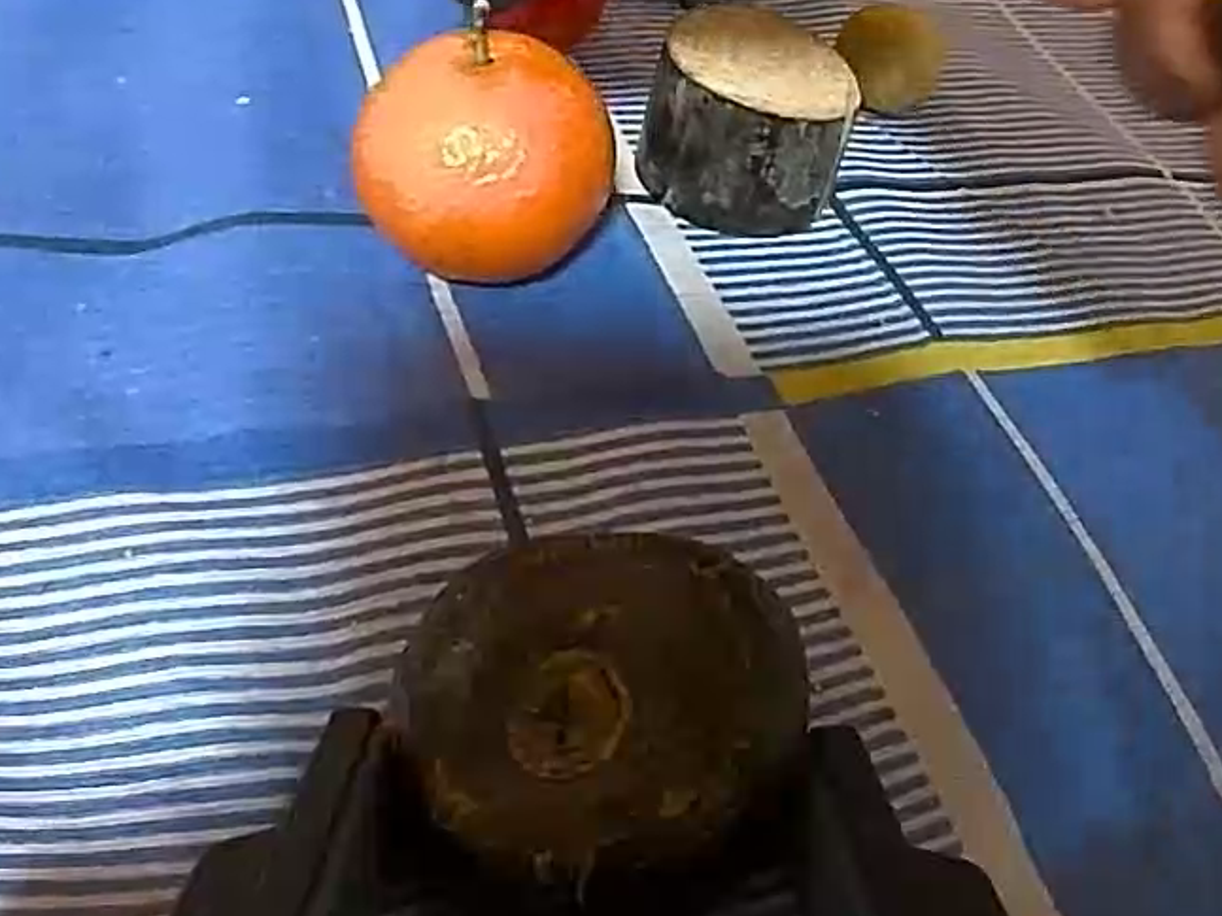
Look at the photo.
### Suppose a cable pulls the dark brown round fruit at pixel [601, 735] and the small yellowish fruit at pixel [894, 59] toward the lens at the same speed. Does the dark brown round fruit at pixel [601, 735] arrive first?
Yes

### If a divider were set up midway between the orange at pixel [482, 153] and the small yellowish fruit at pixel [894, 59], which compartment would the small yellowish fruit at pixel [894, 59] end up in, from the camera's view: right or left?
Right

